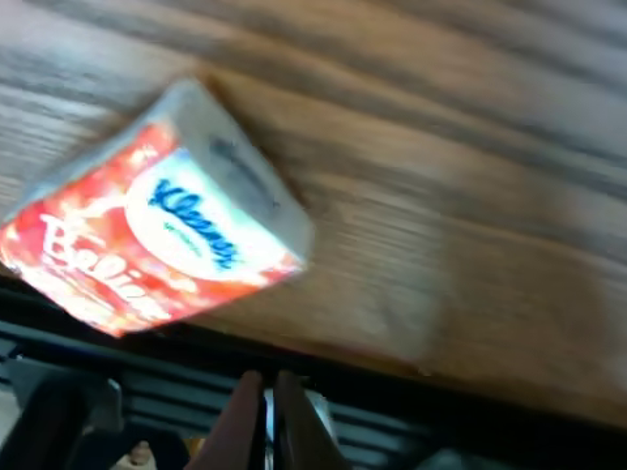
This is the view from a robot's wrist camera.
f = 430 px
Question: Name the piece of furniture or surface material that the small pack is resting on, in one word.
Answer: Wood

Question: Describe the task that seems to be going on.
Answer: A gripper seems to be getting ready to pick up a small pack of tissues.

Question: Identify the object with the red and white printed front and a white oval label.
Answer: It is a small pack of Kleenex tissues.

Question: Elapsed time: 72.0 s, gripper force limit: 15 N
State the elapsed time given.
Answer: The elapsed time is 72.0 s.

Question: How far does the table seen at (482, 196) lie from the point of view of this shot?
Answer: About 12.2 centimeters.

